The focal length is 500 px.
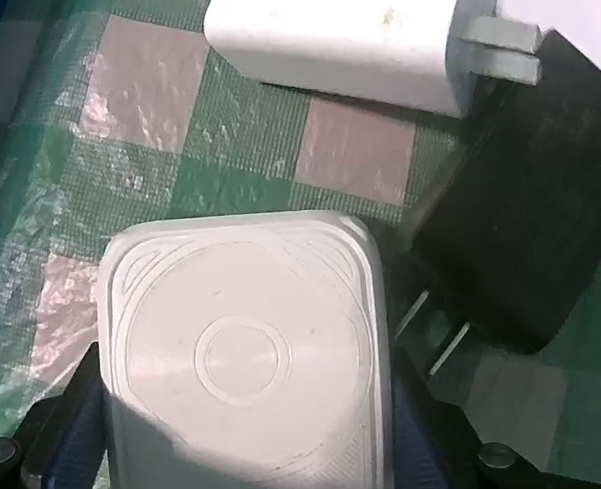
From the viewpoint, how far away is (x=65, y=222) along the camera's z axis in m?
0.117

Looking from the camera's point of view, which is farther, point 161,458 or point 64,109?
point 64,109

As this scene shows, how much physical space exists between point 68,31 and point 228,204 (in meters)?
0.069

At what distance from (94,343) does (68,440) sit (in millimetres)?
35

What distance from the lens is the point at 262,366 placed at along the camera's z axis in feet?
0.331

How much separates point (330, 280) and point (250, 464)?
4.2 cm

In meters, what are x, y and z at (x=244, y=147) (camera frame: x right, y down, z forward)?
(-0.014, -0.024, 0.121)

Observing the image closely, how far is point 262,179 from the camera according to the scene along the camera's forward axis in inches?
4.75

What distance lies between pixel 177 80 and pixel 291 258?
2.18 inches

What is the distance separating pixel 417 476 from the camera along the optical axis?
85 mm

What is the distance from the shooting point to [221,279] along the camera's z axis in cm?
10.3

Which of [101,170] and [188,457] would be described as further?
[101,170]

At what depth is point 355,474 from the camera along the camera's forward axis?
3.79 inches

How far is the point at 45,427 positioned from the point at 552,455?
0.127 metres

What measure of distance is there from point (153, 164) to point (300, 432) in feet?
0.237

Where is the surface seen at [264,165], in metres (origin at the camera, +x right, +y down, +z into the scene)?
(-0.009, -0.019, 0.121)

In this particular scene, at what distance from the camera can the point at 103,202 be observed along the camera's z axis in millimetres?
118

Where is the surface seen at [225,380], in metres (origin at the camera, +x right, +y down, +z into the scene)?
(-0.015, 0.028, 0.100)

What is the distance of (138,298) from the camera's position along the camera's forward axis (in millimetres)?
103

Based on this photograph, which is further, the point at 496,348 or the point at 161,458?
the point at 496,348

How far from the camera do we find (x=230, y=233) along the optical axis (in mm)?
105
